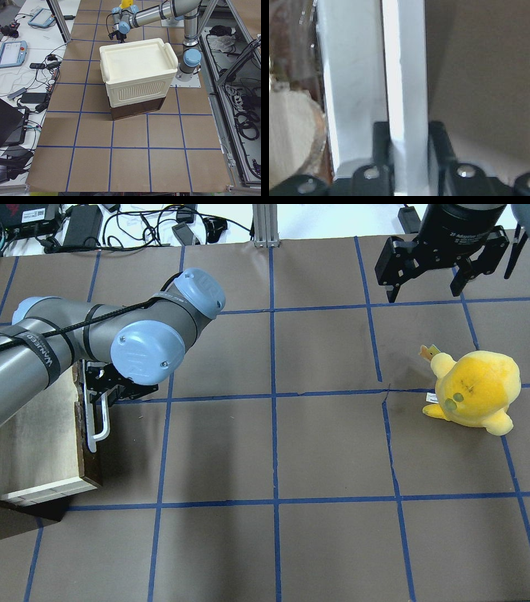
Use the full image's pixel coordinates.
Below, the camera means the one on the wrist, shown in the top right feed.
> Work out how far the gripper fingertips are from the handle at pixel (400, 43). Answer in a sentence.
The gap between the jaw tips and the handle at pixel (400, 43) is about 2.1 inches.
